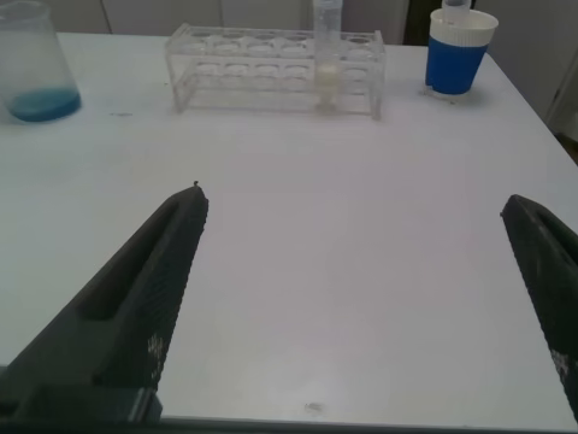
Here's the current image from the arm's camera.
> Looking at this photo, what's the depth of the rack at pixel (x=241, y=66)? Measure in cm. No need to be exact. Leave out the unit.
47
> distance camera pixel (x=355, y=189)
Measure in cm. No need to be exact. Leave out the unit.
35
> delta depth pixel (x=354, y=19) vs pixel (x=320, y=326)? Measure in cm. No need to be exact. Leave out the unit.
91
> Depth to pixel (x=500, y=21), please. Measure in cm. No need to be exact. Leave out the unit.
132
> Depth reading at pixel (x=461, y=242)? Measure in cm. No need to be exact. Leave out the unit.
30
